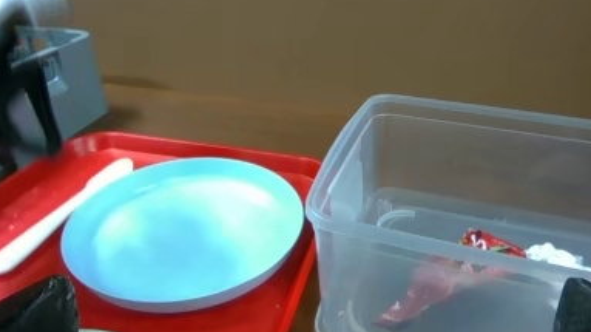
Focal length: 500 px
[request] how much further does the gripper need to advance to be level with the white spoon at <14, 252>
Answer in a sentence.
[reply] Measured along the approach axis, the fingertips are short of the white spoon at <14, 252> by 22 cm.
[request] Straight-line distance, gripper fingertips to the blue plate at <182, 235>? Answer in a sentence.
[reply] The gap from the gripper tips to the blue plate at <182, 235> is around 33 cm.
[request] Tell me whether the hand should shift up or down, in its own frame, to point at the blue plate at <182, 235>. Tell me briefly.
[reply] Shift down.
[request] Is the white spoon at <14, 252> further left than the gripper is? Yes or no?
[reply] yes
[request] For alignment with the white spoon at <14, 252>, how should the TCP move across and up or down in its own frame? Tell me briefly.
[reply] The gripper should go 23 cm left and 18 cm down.
